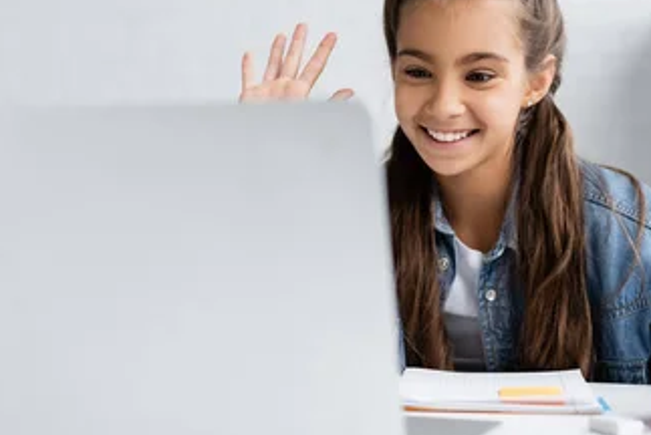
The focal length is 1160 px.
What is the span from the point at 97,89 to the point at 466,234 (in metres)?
2.60

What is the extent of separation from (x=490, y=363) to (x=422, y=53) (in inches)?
17.8

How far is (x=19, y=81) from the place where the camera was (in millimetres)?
4194

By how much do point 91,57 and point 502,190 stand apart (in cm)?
265

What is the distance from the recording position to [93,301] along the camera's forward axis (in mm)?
780

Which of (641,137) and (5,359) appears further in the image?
(641,137)

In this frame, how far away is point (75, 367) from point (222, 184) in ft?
0.61

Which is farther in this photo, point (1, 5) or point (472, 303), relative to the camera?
point (1, 5)

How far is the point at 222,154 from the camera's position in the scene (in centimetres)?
71

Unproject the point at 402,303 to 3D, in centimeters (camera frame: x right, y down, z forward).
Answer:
(10, 12, 158)

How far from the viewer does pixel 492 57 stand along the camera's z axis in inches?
65.5

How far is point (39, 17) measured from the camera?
4170mm

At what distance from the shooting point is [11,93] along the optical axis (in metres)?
4.21

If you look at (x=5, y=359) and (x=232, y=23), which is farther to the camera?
(x=232, y=23)

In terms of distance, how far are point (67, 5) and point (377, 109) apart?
1.25m

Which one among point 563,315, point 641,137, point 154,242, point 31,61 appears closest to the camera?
point 154,242

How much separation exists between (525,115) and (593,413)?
82 cm

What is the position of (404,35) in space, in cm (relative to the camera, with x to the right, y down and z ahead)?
(12, -27, 169)

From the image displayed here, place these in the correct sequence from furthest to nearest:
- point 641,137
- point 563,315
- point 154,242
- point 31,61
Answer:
point 31,61, point 641,137, point 563,315, point 154,242

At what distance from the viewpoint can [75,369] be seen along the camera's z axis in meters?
0.80

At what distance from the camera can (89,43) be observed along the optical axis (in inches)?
161

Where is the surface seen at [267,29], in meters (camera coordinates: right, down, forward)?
(-0.20, -0.63, 3.88)

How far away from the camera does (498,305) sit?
1.57 metres
